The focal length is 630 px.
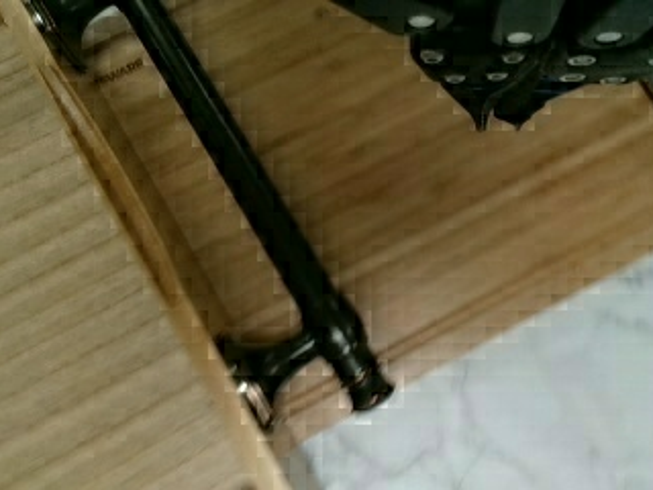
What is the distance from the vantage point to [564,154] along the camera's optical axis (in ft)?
1.286

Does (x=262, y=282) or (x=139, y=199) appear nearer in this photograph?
(x=139, y=199)

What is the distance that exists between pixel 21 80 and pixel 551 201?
1.129 feet

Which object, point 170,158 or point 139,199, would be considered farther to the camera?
point 170,158

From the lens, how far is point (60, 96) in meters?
0.324

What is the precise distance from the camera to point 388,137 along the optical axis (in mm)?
401

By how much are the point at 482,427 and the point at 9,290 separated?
0.299m

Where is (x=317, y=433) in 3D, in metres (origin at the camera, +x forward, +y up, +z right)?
(0.372, -0.111, -0.005)

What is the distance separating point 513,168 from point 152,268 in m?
0.227

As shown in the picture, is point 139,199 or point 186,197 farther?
point 186,197

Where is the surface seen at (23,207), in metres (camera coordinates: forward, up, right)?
(0.403, 0.023, -0.185)

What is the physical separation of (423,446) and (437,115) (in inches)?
8.18

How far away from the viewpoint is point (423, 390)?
389 millimetres

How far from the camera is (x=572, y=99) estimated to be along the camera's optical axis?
39.9 centimetres

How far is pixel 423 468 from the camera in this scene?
38.1cm

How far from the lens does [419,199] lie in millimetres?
393

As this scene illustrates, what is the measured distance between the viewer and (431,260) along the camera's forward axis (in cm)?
38.5

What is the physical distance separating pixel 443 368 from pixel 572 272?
0.099 meters

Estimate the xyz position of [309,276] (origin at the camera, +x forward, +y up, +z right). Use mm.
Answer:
(324, -16, -9)

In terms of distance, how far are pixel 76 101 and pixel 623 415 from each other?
0.359 metres

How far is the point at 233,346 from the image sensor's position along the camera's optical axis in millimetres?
306
